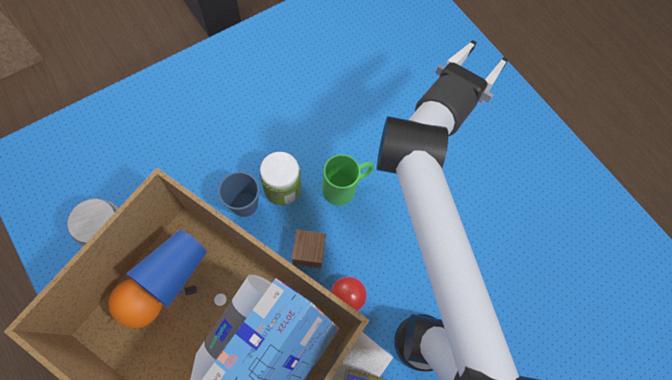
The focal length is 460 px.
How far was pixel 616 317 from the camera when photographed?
2.769 ft

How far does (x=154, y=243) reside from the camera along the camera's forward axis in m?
0.838

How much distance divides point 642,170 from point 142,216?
1737 mm

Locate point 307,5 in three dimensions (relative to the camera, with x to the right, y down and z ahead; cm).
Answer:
(-6.7, -42.4, 104.8)

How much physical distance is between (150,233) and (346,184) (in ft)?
1.219

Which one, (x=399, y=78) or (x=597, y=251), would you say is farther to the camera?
(x=399, y=78)

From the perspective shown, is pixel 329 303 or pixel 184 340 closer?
pixel 329 303

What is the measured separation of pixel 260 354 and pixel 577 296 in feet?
2.060

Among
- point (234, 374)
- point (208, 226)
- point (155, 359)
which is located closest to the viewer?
point (234, 374)

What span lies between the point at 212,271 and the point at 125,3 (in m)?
1.465

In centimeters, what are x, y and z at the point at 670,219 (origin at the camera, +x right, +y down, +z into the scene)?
(119.7, 10.6, 162.9)

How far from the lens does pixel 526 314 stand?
0.836 metres

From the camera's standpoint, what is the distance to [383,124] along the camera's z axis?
954 mm

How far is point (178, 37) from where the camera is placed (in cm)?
177.4

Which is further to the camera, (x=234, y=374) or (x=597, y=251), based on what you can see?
(x=597, y=251)

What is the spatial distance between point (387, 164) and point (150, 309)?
460 millimetres

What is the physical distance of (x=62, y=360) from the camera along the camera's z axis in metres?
0.643

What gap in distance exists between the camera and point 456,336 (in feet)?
1.499

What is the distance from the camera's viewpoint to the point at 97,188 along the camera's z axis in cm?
87.1

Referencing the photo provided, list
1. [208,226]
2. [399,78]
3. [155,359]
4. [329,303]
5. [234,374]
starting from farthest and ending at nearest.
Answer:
[399,78] → [208,226] → [155,359] → [329,303] → [234,374]

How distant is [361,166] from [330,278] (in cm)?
21.3

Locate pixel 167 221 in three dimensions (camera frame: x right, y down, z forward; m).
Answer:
(-0.310, 0.058, 0.838)

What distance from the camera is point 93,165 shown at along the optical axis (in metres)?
0.887
